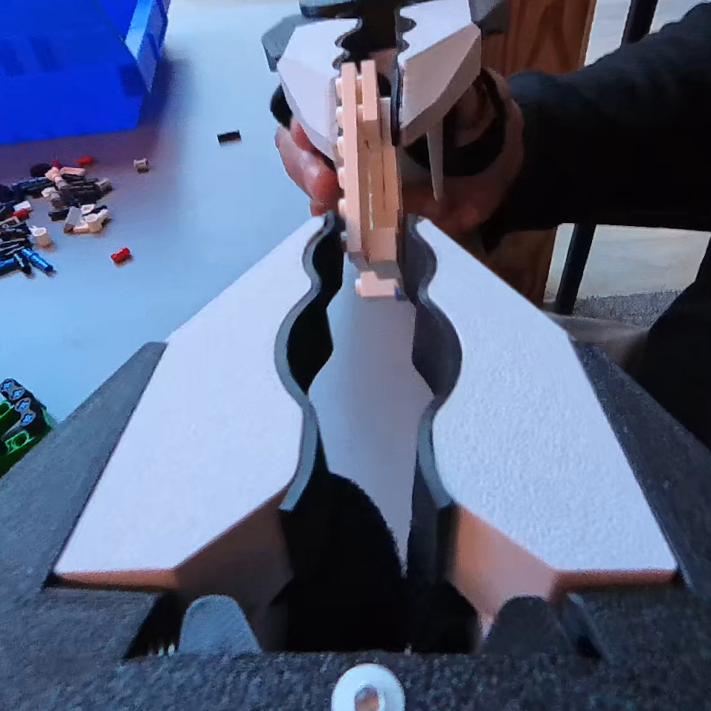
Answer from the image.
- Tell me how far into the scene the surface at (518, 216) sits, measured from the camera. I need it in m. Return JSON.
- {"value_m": 0.347}
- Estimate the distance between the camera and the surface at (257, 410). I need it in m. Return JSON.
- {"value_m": 0.085}
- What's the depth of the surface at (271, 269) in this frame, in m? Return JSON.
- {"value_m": 0.113}
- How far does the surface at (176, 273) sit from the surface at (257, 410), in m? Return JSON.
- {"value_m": 0.263}
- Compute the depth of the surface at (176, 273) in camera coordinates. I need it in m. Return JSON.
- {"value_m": 0.329}
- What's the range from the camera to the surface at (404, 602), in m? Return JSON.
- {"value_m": 0.211}
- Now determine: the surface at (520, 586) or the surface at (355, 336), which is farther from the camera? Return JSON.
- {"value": "surface at (355, 336)"}
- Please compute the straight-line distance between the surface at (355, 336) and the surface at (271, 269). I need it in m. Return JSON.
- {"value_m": 0.179}
